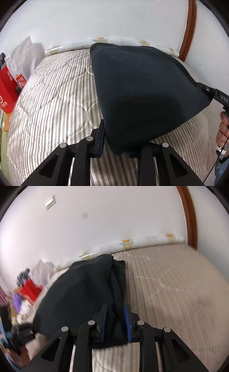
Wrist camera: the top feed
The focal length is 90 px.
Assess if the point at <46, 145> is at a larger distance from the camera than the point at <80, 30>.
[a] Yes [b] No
b
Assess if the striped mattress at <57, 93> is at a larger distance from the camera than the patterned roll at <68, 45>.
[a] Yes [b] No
b
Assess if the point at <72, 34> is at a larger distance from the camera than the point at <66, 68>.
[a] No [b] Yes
b
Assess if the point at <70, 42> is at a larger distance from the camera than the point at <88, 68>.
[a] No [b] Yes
b
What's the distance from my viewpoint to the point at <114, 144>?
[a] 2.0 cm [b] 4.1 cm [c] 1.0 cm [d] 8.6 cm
d
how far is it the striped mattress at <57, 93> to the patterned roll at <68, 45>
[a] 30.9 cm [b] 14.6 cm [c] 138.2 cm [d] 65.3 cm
a
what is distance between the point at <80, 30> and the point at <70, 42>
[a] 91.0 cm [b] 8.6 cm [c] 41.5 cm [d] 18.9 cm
b
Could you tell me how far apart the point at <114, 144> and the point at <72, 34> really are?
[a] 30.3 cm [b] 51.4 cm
b
